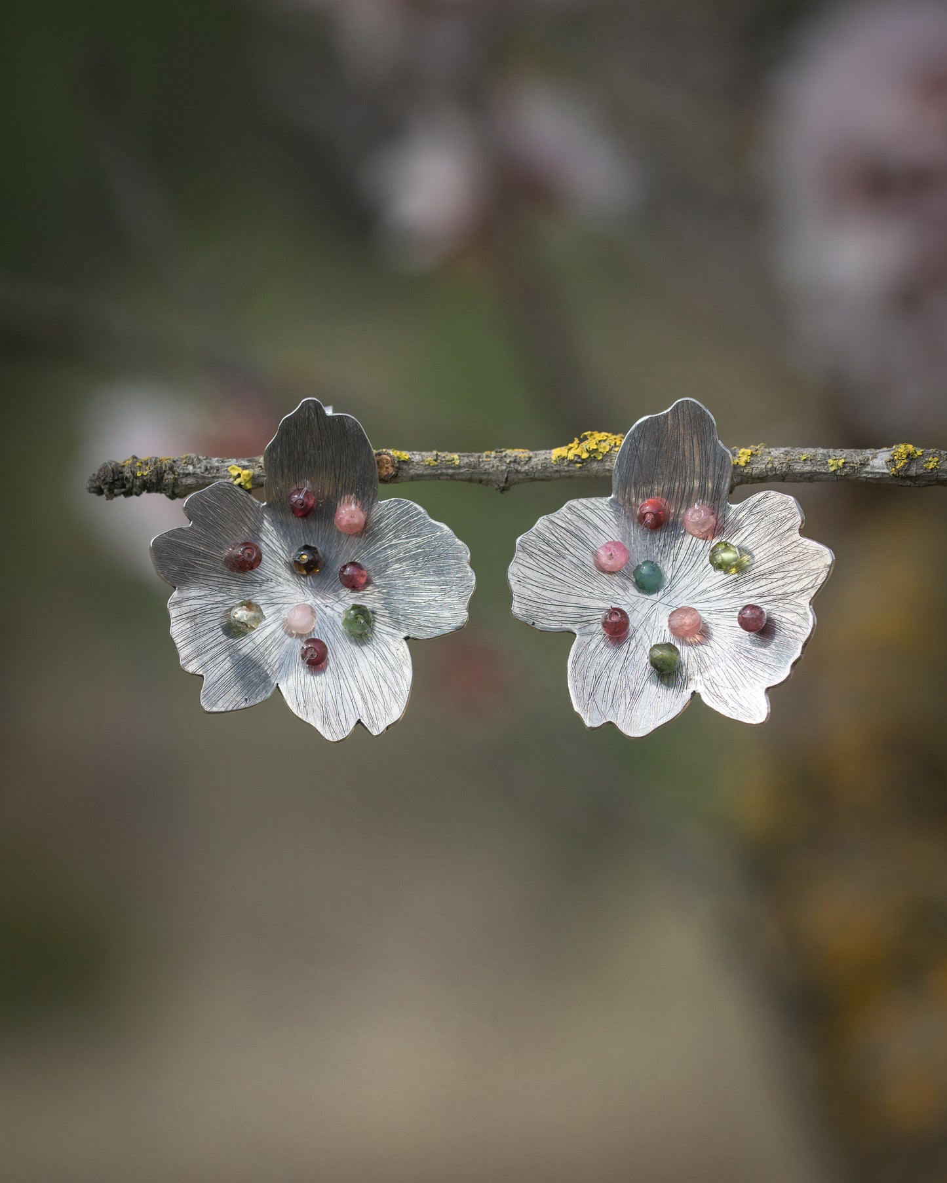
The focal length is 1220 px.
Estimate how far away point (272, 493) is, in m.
0.11
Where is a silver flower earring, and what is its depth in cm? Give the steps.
Location: (310, 581)
Opposite edges: (296, 713), (329, 413)
Span in the image = sqrt((329 - 296)^2 + (713 - 413)^2) = 302 px
Real span ≈ 2.8 cm
Depth = focal length * real span / span in the image = 1220 * 2.8 / 302 = 11.3 cm
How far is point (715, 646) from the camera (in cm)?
11.1
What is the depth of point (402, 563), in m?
0.11
